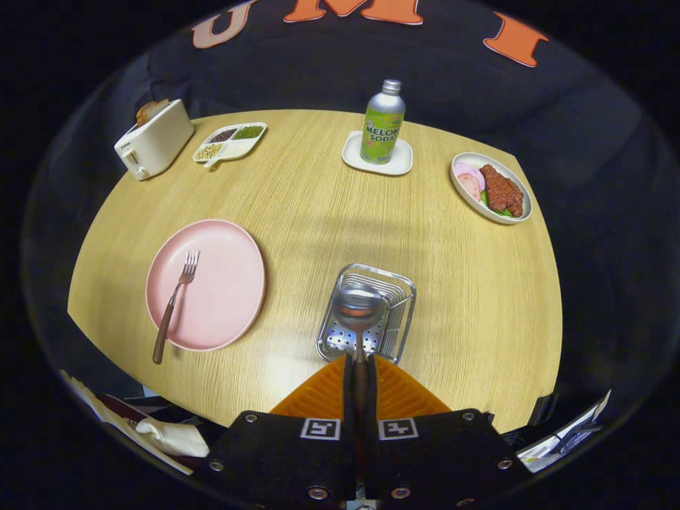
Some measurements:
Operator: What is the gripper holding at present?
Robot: The gripper is holding a metal spoon or ladle by its handle.
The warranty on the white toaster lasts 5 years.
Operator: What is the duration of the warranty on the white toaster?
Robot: The warranty on the white toaster lasts 5 years.
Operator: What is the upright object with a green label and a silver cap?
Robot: It is a bottle of melon soda.
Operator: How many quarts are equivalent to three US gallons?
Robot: Three US gallons are equivalent to 12 quarts.
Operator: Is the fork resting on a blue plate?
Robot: No, the plate is pink.
Operator: From the spot at pixel column 234, row 342, how far is the soda bottle at column 382, row 122? Tell me briefly.
Robot: Roughly 16.5 inches.
